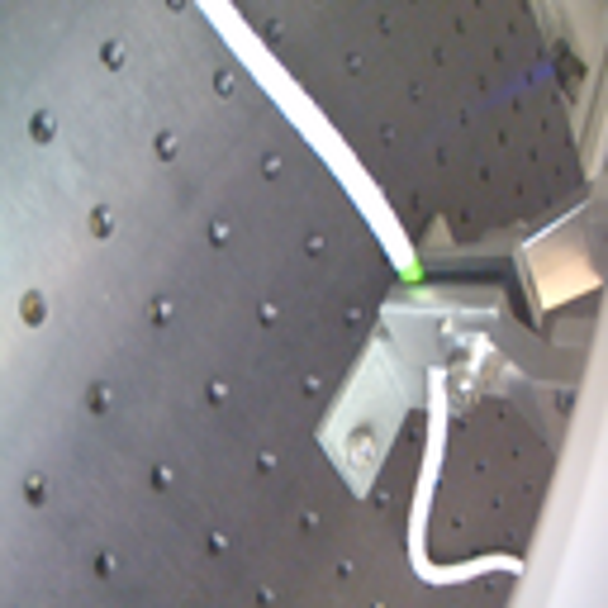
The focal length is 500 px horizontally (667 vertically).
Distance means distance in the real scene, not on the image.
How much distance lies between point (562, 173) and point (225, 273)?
247 mm

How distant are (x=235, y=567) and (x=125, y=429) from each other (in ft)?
0.165

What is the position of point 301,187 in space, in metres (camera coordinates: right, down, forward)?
(0.001, -0.029, 0.165)

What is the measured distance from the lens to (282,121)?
0.527 feet

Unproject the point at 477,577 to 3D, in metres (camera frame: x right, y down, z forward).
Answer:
(0.092, 0.106, 0.233)

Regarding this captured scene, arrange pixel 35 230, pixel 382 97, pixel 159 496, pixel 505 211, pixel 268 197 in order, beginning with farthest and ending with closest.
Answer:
1. pixel 505 211
2. pixel 382 97
3. pixel 268 197
4. pixel 159 496
5. pixel 35 230

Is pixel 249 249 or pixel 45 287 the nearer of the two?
pixel 45 287

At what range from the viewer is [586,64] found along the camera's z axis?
1.956ft

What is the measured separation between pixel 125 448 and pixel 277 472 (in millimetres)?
52

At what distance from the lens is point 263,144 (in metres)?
0.156

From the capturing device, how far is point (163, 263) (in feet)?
0.450

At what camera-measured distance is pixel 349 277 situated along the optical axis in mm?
178

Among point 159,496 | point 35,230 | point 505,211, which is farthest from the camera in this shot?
point 505,211

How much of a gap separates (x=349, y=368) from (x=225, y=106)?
0.265ft

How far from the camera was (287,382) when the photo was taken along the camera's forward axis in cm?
16.2

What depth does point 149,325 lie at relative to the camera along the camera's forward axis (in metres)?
0.135

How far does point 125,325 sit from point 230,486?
0.050 meters

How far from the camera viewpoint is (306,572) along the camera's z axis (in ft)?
0.548

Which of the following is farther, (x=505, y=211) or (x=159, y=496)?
(x=505, y=211)

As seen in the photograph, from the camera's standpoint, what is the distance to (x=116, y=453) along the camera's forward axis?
5.06 inches

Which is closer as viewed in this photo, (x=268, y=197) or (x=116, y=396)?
(x=116, y=396)

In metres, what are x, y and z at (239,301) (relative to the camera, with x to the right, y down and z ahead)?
(-0.018, 0.000, 0.152)

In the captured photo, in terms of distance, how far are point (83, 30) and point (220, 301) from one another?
71mm
